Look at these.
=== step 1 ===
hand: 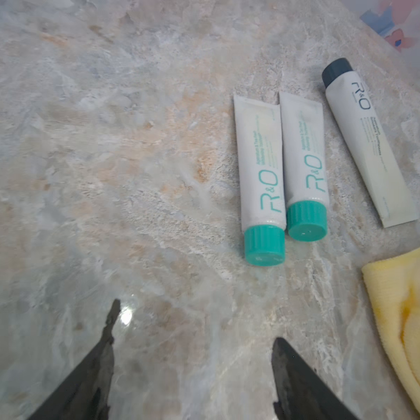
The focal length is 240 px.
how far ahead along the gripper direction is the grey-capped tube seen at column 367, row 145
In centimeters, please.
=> around 16.9 cm
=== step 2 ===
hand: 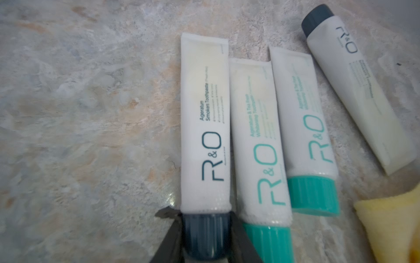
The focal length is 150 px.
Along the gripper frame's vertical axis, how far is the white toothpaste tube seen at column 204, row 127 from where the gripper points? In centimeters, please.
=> up: 4.6 cm
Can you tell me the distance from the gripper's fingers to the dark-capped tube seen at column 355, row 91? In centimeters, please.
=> around 17.7 cm
